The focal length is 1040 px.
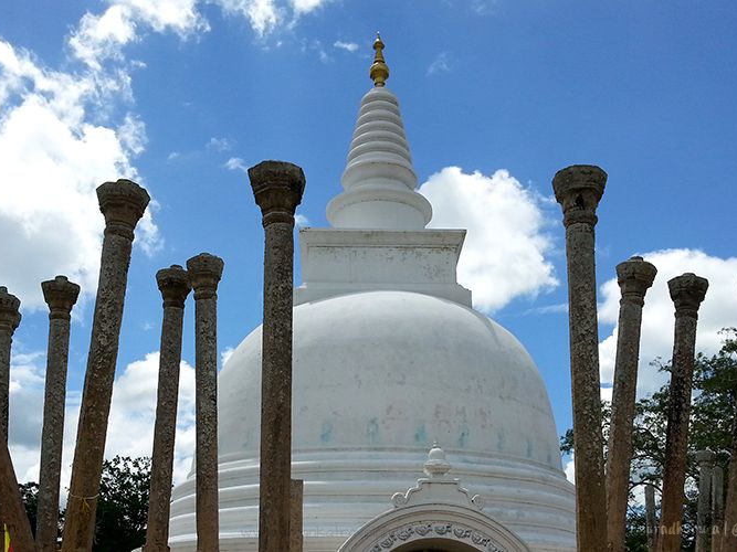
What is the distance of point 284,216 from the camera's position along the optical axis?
1305cm

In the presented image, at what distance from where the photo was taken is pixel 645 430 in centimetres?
3686

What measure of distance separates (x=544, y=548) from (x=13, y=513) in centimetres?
1197

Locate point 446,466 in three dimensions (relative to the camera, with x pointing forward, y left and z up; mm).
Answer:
(18710, -1416, -3441)

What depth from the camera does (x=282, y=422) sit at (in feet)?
39.8

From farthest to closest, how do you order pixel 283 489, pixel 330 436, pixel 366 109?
pixel 366 109 > pixel 330 436 > pixel 283 489

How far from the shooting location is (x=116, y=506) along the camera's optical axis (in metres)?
44.8

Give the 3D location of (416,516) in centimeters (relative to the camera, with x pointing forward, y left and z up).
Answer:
(1802, -83, -418)

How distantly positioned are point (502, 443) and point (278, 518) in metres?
11.7

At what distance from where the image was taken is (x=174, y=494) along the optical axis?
2445cm

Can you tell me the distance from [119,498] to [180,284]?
103 feet

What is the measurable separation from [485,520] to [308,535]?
12.8 ft

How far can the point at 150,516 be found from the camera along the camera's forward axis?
51.3 feet

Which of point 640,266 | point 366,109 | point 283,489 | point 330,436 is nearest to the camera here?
point 283,489

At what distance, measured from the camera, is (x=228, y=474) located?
72.6 ft

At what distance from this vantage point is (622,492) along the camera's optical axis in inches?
575

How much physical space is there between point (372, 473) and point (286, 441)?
9532mm

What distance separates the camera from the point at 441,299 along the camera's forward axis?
25.9m

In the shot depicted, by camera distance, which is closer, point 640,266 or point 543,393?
point 640,266

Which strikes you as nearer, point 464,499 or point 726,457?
point 464,499

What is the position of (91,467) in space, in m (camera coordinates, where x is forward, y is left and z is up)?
(12.27, 3.29, -2.27)

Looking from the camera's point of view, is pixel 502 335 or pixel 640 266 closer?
pixel 640 266

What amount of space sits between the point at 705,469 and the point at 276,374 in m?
15.3
